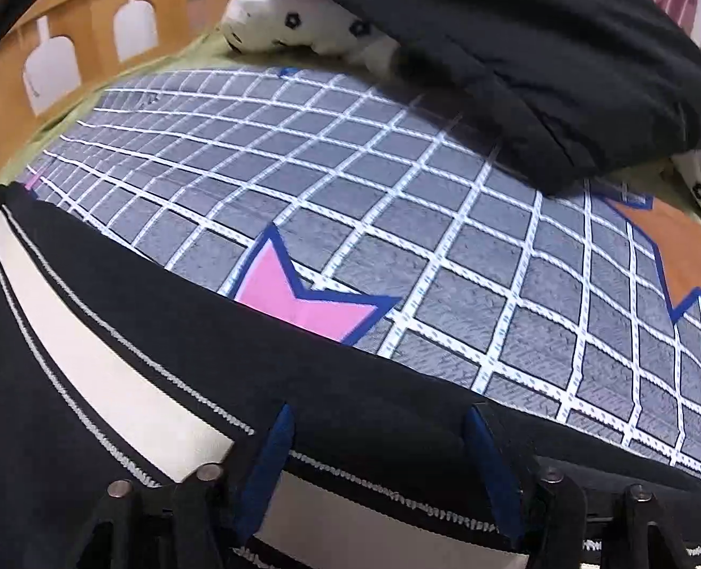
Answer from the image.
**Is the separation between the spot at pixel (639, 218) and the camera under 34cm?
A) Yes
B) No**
A)

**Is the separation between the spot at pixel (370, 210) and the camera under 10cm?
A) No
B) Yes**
A)

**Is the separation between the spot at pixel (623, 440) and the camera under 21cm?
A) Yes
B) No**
A)

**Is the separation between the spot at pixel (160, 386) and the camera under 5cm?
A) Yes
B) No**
B)

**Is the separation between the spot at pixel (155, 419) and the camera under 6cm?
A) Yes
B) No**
B)

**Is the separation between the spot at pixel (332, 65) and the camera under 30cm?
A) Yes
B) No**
B)

